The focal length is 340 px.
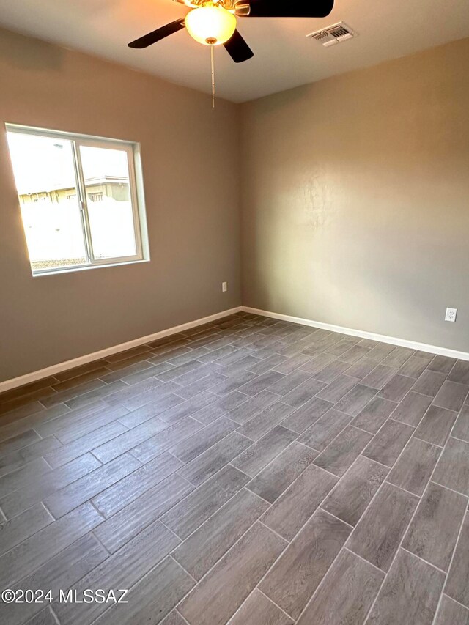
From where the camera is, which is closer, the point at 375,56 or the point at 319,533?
the point at 319,533

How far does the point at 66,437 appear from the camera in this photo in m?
2.15

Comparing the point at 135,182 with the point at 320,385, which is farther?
the point at 135,182

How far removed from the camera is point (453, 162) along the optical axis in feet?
9.37

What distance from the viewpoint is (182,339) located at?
3783mm

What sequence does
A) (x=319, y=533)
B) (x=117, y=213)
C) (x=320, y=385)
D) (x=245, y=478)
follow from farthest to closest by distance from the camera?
(x=117, y=213) > (x=320, y=385) > (x=245, y=478) > (x=319, y=533)

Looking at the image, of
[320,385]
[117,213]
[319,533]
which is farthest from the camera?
[117,213]

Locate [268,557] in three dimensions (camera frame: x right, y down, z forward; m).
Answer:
(0.14, 0.99, 1.36)

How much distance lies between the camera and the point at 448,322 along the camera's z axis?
123 inches

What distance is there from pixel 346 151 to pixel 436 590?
11.4 feet

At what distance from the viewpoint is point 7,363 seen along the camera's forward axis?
2703 mm

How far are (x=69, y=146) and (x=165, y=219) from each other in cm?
109

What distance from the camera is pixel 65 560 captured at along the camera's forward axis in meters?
1.37

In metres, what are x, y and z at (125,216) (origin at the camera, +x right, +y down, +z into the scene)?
(-1.10, -0.97, 3.41)

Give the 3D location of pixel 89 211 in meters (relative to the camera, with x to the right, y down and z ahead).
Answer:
(-1.33, -0.93, 3.10)

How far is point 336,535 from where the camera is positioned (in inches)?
56.9

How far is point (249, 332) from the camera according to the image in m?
3.97

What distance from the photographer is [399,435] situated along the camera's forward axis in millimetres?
2082

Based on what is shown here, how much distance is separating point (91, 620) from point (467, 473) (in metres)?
1.83

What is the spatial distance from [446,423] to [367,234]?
6.53 ft

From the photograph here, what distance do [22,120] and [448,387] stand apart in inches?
151

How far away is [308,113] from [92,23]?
2197 mm
